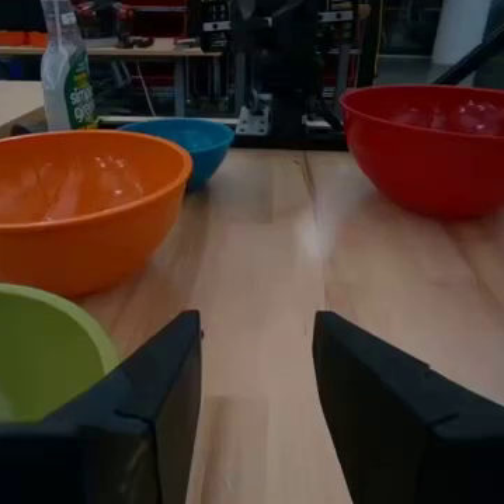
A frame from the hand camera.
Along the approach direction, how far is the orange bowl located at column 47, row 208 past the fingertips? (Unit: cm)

31.7 cm

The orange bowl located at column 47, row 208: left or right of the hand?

left

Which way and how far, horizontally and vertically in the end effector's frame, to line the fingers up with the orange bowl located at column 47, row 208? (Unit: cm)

18.0 cm left / 4.8 cm down

